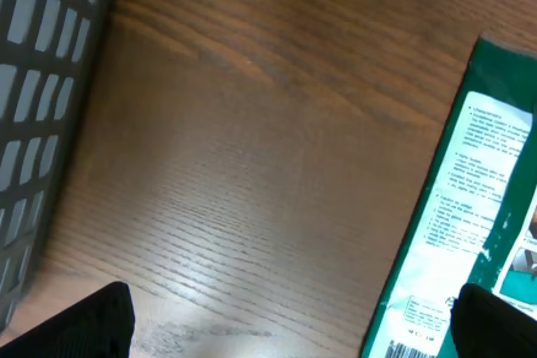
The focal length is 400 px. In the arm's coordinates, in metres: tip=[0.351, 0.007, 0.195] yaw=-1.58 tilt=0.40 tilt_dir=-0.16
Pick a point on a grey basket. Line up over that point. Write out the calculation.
Grey basket: pixel (1, 4)
Spot straight below the gripper: (271, 192)
Gap right in the picture ≈ -0.107 m
Gap up in the picture ≈ 0.091 m
Picture right, in the arm's axes = (cos(yaw), sin(yaw)) = (cos(-1.58), sin(-1.58)) = (-0.009, -1.000)
Picture up, in the arm's axes = (-sin(yaw), cos(yaw)) = (1.000, -0.009)
Move = gap right × picture right + gap up × picture up = -0.107 × (-0.009, -1.000) + 0.091 × (1.000, -0.009) = (0.092, 0.106) m
New position = tip + move = (0.351, 0.007) + (0.092, 0.106) = (0.443, 0.113) m
Length of the move = √(0.092² + 0.106²) = 0.140 m
Lined up before moving (within 0.02 m)? 0.140 ≥ 0.02, so no
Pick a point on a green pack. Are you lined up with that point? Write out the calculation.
Green pack: pixel (536, 133)
Spot straight below the gripper: (271, 192)
Gap right in the picture ≈ 0.194 m
Gap up in the picture ≈ 0.046 m
Picture right, in the arm's axes = (cos(yaw), sin(yaw)) = (cos(-1.58), sin(-1.58)) = (-0.009, -1.000)
Picture up, in the arm's axes = (-sin(yaw), cos(yaw)) = (1.000, -0.009)
Move = gap right × picture right + gap up × picture up = 0.194 × (-0.009, -1.000) + 0.046 × (1.000, -0.009) = (0.044, -0.194) m
New position = tip + move = (0.351, 0.007) + (0.044, -0.194) = (0.395, -0.187) m
Length of the move = √(0.044² + (-0.194)²) = 0.199 m
Lined up (within 0.02 m)? 0.199 ≥ 0.02, so no
